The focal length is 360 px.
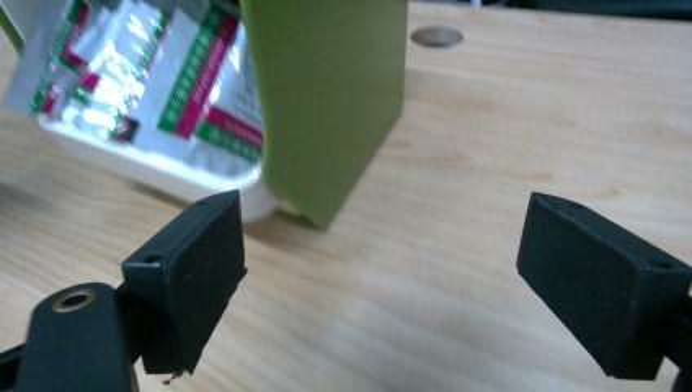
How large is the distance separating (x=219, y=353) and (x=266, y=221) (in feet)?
0.23

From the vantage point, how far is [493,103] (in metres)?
0.26

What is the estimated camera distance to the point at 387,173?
0.21 m

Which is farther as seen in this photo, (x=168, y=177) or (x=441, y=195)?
(x=441, y=195)

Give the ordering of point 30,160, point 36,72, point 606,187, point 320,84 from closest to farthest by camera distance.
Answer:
1. point 320,84
2. point 36,72
3. point 606,187
4. point 30,160

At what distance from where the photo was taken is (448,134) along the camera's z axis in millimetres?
235

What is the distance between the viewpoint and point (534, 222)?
0.09 m

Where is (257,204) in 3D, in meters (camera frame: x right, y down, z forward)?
(-0.033, 0.004, 0.134)

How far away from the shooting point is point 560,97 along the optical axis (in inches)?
9.98

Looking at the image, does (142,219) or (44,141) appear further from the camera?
(44,141)

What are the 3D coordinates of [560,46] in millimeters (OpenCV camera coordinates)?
(186, -129, 305)

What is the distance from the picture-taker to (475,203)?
0.19 metres

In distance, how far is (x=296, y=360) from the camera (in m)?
0.14

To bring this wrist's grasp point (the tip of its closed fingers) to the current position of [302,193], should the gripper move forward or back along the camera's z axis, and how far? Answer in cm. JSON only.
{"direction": "forward", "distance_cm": 3.6}

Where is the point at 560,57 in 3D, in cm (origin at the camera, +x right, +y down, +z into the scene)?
(17.8, -11.4, 29.2)

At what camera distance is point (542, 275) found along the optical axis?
0.09 m

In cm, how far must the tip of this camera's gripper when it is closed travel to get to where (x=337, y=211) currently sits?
8.0

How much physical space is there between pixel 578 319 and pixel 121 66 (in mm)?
184

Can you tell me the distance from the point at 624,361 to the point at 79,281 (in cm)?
21.6

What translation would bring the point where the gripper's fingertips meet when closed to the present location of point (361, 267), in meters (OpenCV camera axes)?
(-0.001, 0.028, 0.058)

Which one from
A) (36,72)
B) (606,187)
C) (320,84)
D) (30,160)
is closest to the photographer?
(320,84)

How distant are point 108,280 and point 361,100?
0.508 feet

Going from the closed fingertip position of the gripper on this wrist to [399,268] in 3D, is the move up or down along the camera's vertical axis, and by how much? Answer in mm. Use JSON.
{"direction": "down", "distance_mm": 28}

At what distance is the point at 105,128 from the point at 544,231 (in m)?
0.17

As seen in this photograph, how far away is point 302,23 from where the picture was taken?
0.382ft

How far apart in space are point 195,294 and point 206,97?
0.323ft

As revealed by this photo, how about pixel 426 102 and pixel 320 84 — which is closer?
pixel 320 84
